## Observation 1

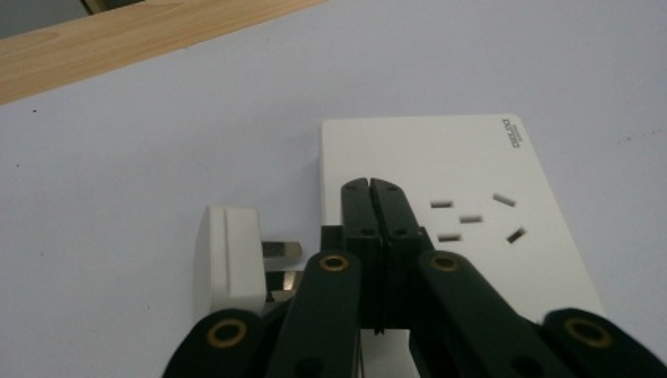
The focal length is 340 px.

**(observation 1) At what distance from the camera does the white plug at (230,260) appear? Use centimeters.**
10.1

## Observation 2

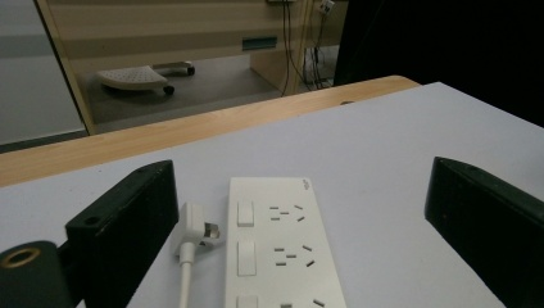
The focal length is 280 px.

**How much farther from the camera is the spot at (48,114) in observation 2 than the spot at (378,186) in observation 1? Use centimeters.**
105.0

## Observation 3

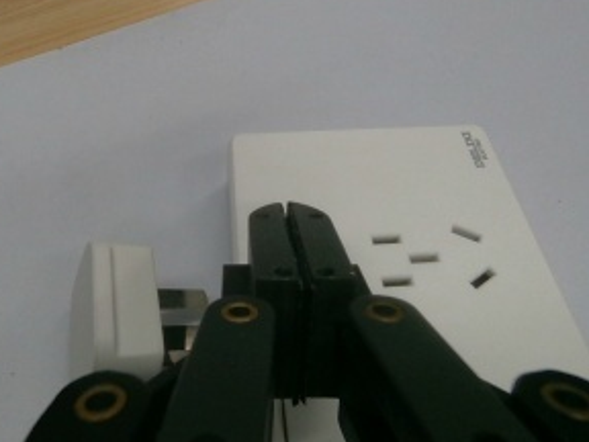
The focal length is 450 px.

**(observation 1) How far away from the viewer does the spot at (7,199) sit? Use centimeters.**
14.8

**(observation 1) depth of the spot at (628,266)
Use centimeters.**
13.6

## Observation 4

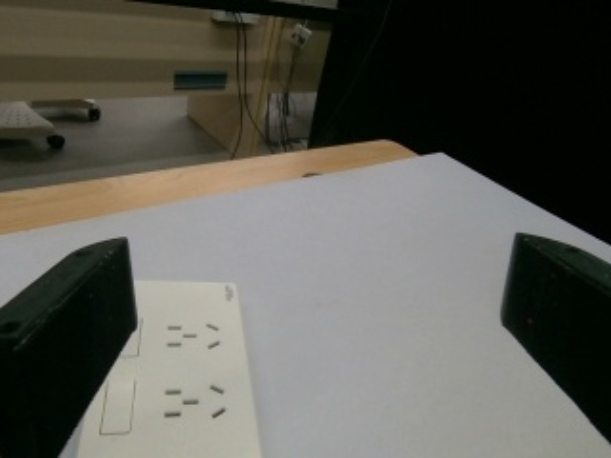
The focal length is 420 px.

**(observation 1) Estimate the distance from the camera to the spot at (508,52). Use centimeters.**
20.0

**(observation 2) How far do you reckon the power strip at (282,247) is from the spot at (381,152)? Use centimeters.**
23.2

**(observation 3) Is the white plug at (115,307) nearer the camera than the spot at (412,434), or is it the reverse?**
spot at (412,434)

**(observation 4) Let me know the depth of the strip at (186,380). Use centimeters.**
22.2

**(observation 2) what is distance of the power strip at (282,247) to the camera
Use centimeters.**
22.7

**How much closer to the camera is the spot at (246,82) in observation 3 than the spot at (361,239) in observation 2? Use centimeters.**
7.9

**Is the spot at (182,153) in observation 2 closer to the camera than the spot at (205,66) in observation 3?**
no

